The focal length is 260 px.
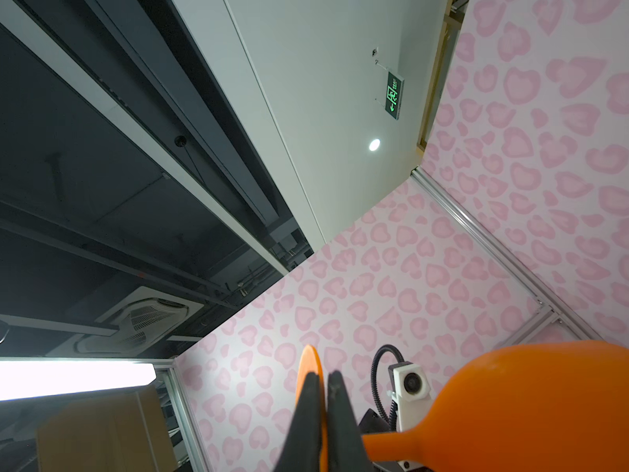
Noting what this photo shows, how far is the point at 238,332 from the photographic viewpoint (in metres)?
0.880

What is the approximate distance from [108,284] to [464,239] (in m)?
2.814

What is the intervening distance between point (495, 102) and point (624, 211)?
0.305 meters

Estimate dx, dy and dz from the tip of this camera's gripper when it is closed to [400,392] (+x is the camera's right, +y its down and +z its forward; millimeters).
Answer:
(98, 117, 205)

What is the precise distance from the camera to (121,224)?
2.675 metres

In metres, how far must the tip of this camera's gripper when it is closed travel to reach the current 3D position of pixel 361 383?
0.762

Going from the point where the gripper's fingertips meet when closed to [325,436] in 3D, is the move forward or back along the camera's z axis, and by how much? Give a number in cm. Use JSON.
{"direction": "back", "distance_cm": 2.0}

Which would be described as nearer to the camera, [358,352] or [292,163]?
[358,352]

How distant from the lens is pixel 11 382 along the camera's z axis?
460 millimetres

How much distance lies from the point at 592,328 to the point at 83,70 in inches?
75.91

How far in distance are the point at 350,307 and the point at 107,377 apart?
646 mm

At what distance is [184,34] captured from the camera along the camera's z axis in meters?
1.634

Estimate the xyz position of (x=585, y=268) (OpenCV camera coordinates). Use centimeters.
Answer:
(62.3, 6.9, 59.0)

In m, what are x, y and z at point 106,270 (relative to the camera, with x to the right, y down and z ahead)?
(-1.940, 0.305, 2.510)

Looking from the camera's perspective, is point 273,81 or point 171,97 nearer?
point 273,81

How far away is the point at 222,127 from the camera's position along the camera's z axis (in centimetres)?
218.3

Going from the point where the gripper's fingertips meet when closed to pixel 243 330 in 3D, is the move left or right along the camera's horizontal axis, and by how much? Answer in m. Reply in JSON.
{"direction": "left", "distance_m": 0.236}

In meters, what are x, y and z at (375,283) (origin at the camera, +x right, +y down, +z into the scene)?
(0.199, 0.145, 0.852)

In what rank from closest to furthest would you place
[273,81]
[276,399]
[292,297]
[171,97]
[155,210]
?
[276,399] < [292,297] < [273,81] < [171,97] < [155,210]

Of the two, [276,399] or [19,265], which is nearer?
[276,399]

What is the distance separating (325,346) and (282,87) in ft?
4.991

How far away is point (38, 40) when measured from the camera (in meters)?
0.994

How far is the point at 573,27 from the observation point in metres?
0.400

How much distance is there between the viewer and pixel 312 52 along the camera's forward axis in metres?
1.645

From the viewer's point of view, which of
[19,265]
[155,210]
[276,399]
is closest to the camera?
[276,399]

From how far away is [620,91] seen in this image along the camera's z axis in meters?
0.390

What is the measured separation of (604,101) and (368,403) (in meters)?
0.785
